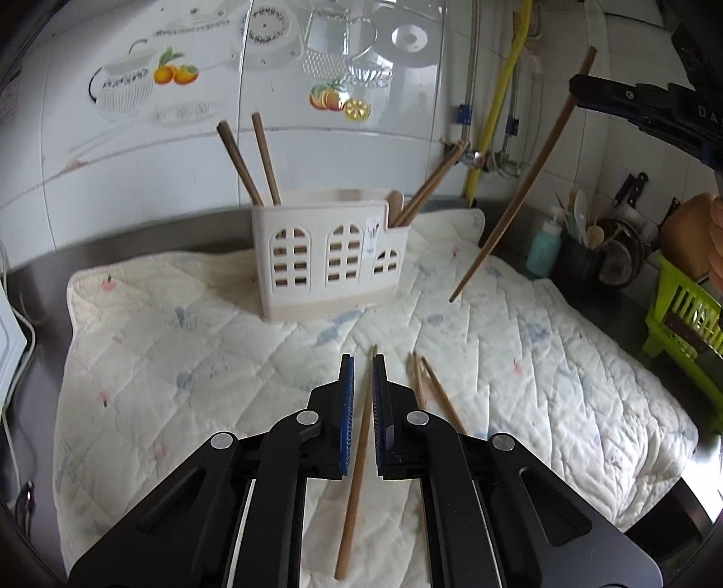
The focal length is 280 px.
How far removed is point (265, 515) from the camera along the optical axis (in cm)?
4.2

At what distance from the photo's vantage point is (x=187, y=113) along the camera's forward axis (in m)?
0.251

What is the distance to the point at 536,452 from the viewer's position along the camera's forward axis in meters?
0.191

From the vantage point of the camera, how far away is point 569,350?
12.36 inches

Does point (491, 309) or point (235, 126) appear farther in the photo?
point (491, 309)

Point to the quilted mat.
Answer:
(181, 344)

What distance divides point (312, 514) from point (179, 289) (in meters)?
0.325

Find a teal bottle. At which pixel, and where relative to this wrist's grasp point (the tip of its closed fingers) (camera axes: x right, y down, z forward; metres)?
[544, 245], offset (0.390, -0.136, 0.378)

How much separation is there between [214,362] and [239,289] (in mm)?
141

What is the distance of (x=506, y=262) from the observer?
56.7cm

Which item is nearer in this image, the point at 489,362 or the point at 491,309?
the point at 489,362

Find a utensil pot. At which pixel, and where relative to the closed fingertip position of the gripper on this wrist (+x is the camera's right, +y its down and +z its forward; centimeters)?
(582, 253), offset (44.7, -11.4, 30.9)

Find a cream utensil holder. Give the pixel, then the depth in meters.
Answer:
(332, 255), 0.308 meters

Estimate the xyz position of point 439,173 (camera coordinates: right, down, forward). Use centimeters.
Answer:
(8.1, -12.9, 27.5)

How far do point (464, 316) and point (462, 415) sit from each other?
169mm

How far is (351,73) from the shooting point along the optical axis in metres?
0.320

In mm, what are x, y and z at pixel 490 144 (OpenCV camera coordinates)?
(266, -312, 485)

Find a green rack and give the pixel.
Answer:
(687,317)

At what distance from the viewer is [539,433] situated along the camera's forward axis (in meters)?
0.209

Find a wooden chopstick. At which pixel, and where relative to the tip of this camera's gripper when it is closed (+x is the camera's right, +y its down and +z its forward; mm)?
[357,457], offset (-5, 95, 62)

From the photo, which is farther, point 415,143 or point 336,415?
point 415,143

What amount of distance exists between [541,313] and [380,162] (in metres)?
0.363

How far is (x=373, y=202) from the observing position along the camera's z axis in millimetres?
294
